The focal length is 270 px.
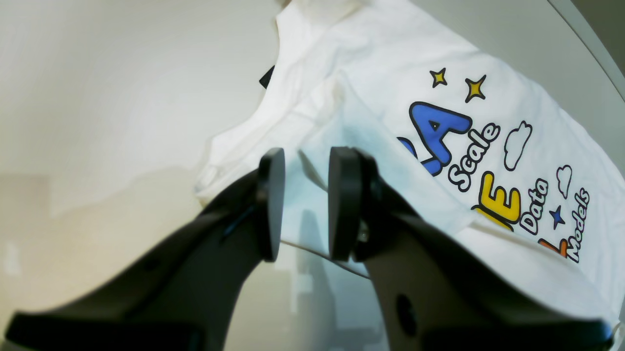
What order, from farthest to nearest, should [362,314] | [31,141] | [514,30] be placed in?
[514,30], [362,314], [31,141]

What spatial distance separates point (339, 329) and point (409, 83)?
22.9 centimetres

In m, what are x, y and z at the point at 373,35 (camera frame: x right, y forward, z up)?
(0.051, 0.243, 0.131)

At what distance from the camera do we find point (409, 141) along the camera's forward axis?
0.837ft

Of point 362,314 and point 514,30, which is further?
point 514,30

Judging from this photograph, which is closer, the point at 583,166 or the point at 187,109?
the point at 187,109

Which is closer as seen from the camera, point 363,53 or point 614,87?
point 363,53

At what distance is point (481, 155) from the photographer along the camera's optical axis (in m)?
0.291

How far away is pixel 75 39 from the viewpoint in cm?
17.2

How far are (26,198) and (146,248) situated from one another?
0.074 metres

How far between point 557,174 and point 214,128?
415mm

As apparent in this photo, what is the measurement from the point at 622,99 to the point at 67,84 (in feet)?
2.330

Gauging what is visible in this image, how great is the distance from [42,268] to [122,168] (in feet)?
0.240

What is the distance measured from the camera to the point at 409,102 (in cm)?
25.3

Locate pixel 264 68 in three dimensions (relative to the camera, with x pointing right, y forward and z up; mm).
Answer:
(-43, 216, 90)

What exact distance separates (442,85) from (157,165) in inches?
10.29

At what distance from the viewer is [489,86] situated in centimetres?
28.2

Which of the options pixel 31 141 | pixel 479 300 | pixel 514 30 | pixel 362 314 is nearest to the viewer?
pixel 479 300

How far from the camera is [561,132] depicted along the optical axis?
0.352 meters

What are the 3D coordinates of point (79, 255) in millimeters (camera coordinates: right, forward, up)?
(-148, 163, -48)

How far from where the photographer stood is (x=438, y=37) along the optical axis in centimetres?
26.5

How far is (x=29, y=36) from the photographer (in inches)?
6.40

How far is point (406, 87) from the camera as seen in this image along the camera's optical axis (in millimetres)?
252
